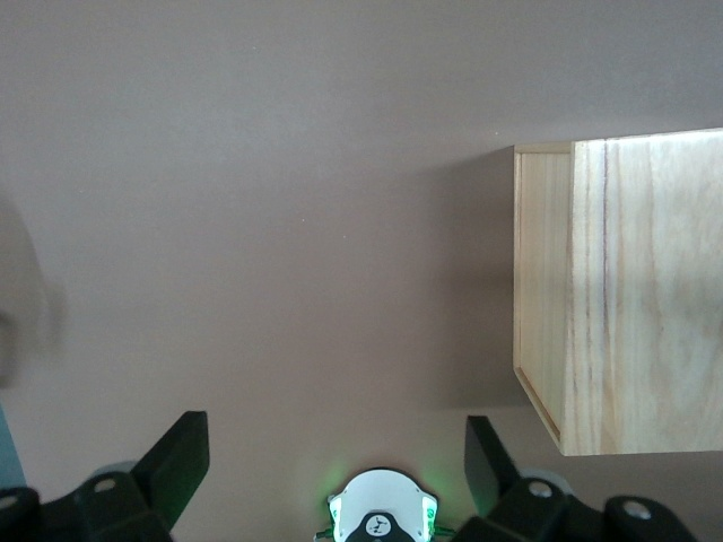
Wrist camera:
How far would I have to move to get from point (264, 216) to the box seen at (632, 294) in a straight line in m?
0.481 metres.

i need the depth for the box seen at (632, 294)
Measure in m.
0.439 metres.

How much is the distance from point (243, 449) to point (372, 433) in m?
0.230 metres.

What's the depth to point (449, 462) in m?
0.746 metres.

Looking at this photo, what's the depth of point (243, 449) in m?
0.763 metres.

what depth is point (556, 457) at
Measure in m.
0.731 metres.

